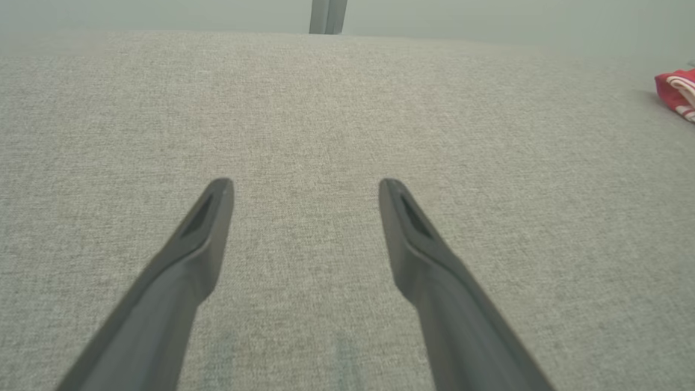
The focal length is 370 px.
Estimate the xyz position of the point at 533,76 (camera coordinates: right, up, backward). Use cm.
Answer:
(16.7, 10.8, -35.0)

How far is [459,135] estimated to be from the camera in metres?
0.260

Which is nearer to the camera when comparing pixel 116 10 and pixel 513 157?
pixel 513 157

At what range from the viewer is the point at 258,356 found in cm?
13.9

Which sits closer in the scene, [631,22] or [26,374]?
[26,374]

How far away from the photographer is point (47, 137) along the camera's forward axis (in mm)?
186

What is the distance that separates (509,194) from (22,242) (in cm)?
25.3

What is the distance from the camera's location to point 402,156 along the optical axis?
0.761 ft

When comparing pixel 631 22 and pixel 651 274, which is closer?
pixel 651 274

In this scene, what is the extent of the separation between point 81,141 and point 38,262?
80mm

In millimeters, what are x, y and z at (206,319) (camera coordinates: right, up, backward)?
(-56, -50, -143)

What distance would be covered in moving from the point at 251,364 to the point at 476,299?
9.5cm

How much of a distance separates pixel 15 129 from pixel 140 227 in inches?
4.49

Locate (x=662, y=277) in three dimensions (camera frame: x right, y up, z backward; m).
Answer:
(0.164, -0.043, -0.211)

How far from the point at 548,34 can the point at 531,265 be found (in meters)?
0.819

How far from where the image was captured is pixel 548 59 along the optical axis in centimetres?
39.0

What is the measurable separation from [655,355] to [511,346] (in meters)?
0.162

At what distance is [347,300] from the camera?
0.162 metres

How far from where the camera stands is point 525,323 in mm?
176

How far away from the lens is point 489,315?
0.246ft

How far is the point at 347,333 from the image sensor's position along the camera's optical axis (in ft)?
0.503

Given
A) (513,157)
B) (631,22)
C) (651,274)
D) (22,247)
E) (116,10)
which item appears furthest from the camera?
(631,22)

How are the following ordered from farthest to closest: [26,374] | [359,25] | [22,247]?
[359,25] → [22,247] → [26,374]
